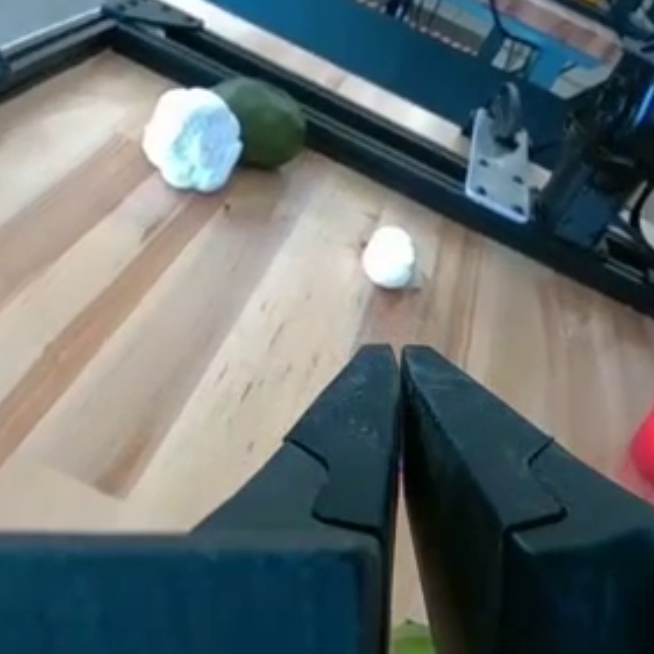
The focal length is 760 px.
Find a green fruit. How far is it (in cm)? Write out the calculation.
Location: (271, 115)
Edges: (250, 80), (284, 162)
Span in the image = √((284 - 250)² + (162 - 80)²) = 89 px
Real span ≈ 5.6 cm
Distance from the camera = focal length × real span / span in the image = 760 × 5.6 / 89 = 47.8 cm
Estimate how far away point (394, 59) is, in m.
1.481
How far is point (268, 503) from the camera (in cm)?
6.2
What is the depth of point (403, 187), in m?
0.550
